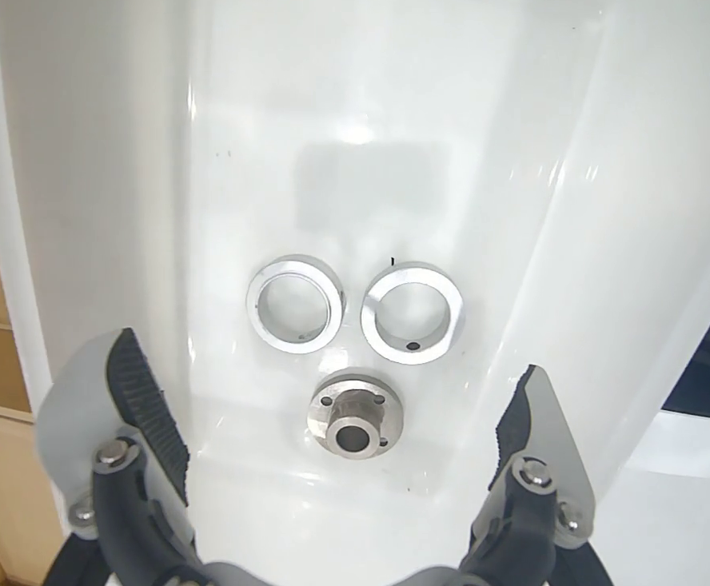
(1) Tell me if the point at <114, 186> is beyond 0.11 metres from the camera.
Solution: Yes
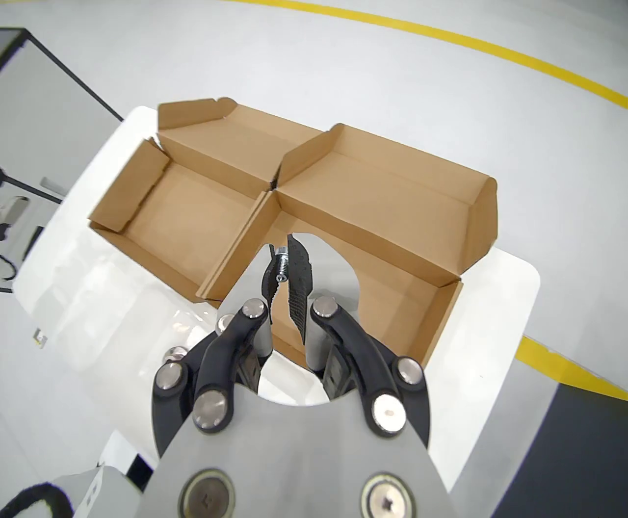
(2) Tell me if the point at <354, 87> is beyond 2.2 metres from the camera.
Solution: No
